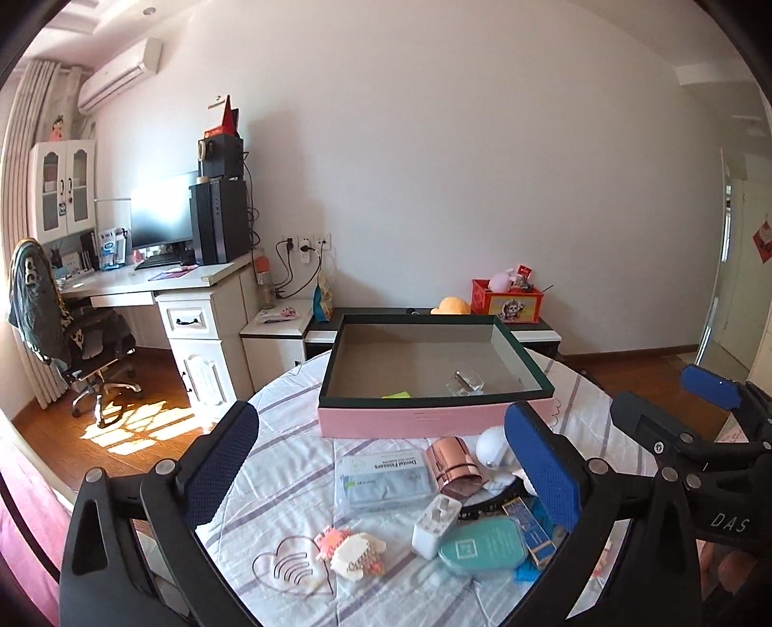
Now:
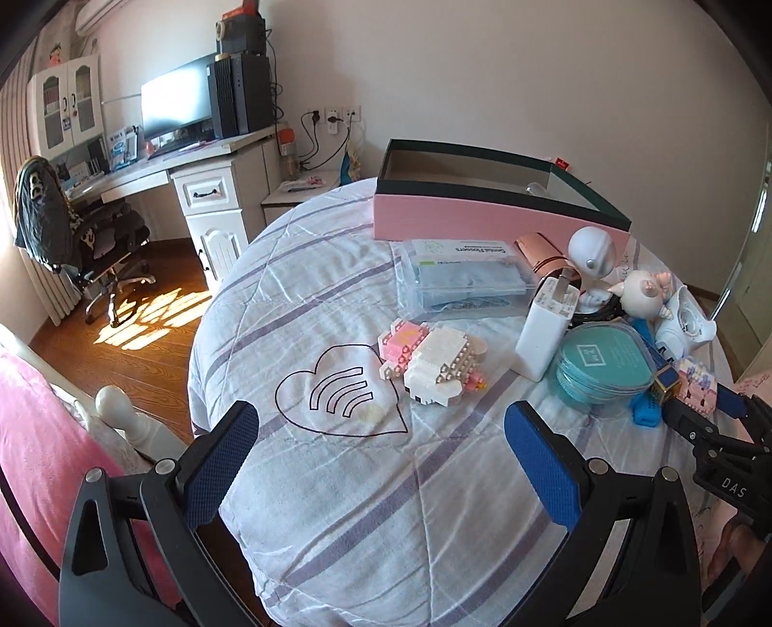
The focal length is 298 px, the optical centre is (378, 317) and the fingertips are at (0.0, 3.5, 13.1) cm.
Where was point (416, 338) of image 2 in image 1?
[338, 541]
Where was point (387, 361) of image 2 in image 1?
[321, 551]
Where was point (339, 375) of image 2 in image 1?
[292, 557]
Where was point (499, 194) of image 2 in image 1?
[422, 401]
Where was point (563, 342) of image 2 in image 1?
[443, 543]
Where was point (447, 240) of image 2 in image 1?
[374, 448]
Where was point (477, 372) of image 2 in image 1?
[377, 563]
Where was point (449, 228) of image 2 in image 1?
[381, 429]
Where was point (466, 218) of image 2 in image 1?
[395, 422]
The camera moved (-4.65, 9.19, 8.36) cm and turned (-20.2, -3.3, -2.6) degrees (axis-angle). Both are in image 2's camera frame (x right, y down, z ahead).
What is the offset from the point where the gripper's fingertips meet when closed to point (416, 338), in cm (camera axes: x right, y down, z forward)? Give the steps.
Same point in image 1: (338, 541)
Lens distortion: too large to triangulate
Depth ≈ 15.6 cm
Right of the camera = (x − centre x) × depth / focal length = (416 − 378) × 15.6 / 298 = 2.0 cm
Down from the camera = (y − centre y) × depth / focal length = (338 − 317) × 15.6 / 298 = 1.1 cm
Offset = (right, down, depth) − fingertips = (2.0, 1.1, 15.6) − (0.0, 3.5, 13.1) = (2.0, -2.4, 2.5) cm
Would closing now pinch that exact spot? no
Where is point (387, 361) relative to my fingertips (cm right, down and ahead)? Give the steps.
Same point in image 1: (321, 551)
Lens distortion: too large to triangulate
Depth ≈ 15.7 cm
Right of the camera = (x − centre x) × depth / focal length = (387 − 378) × 15.7 / 298 = 0.5 cm
Down from the camera = (y − centre y) × depth / focal length = (361 − 317) × 15.7 / 298 = 2.3 cm
Offset = (right, down, depth) − fingertips = (0.5, 2.3, 15.7) − (0.0, 3.5, 13.1) = (0.5, -1.2, 2.6) cm
Would closing now pinch that exact spot? no
